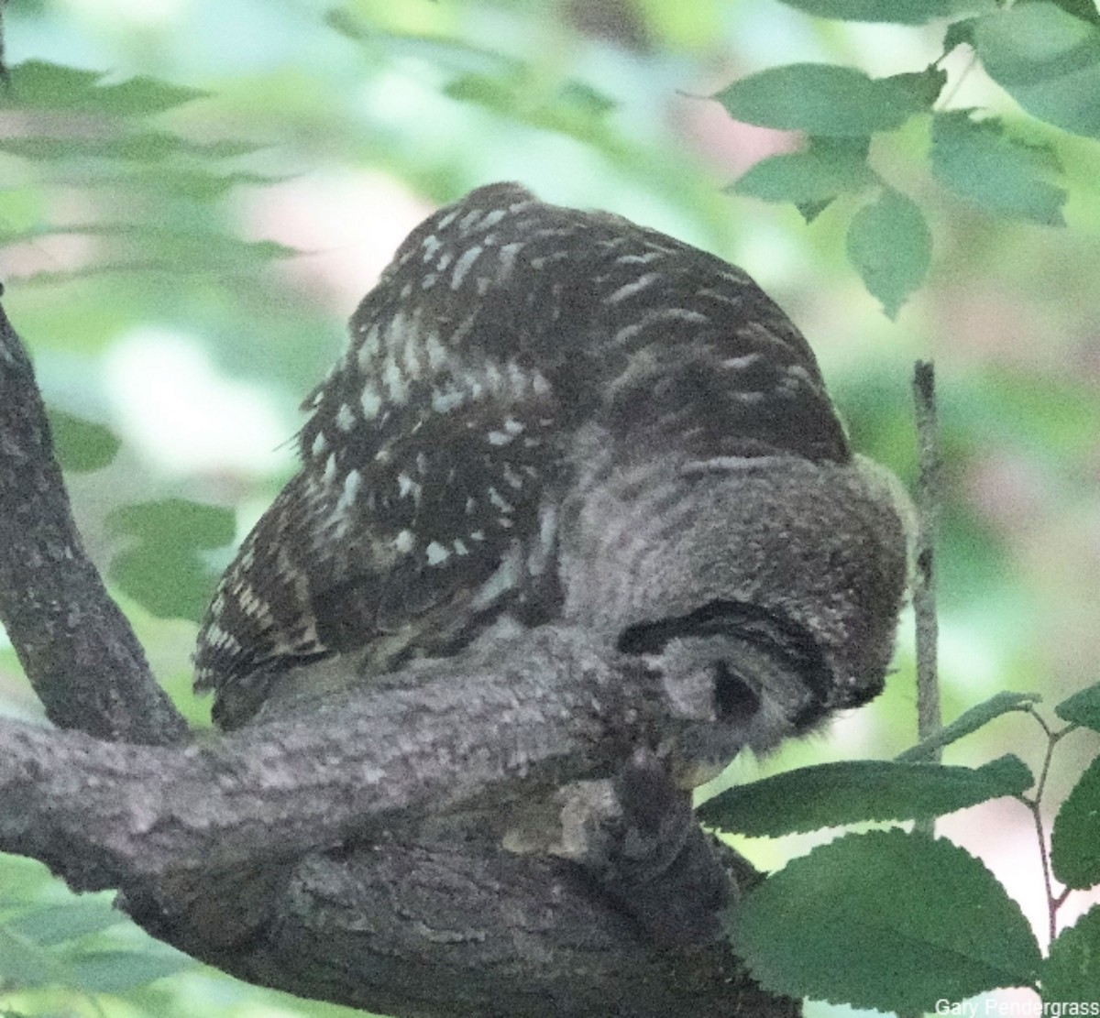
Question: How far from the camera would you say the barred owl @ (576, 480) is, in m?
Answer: 0.848

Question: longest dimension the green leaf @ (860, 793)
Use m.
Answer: 0.113

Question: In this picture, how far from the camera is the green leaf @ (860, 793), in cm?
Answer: 72.6

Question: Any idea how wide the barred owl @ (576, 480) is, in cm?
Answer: 22.7

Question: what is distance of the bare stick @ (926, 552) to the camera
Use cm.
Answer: 86.9

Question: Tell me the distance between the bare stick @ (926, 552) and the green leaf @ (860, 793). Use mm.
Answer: 169

